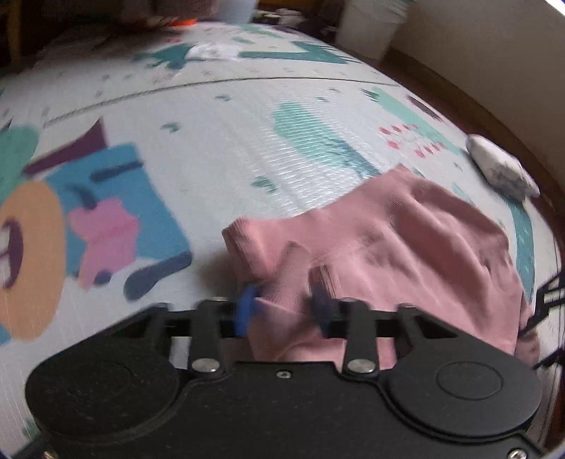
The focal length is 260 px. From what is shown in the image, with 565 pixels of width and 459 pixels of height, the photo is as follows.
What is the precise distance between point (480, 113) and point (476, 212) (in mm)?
1337

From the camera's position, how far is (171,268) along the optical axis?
18.0 cm

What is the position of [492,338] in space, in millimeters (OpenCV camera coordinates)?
(226, 120, 200)

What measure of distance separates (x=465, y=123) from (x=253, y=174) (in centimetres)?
107.4

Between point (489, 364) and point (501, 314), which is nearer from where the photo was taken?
point (489, 364)

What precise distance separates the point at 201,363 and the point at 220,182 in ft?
0.682

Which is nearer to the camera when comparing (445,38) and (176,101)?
(176,101)

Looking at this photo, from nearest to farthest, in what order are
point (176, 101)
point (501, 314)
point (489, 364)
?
point (489, 364), point (501, 314), point (176, 101)

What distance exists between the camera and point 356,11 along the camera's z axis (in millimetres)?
963

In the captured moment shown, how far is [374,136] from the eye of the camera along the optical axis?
411 millimetres

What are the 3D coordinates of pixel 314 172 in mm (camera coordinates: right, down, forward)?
(35, -65, 297)

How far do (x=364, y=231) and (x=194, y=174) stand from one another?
0.173 meters

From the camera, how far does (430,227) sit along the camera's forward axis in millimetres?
247

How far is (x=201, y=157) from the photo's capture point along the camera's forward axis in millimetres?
263

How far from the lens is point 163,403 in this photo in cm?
4.3

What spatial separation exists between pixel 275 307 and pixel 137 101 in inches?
14.05

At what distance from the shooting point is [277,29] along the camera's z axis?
3.124 ft

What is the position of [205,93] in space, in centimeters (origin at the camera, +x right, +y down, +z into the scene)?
(-12.4, -21.3, 36.2)

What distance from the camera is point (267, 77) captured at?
0.462 m

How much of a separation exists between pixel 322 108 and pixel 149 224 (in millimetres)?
357

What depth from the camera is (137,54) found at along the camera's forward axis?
1.455ft

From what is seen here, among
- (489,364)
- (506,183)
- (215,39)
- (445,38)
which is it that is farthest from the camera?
(445,38)

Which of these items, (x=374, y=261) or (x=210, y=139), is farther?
(x=210, y=139)
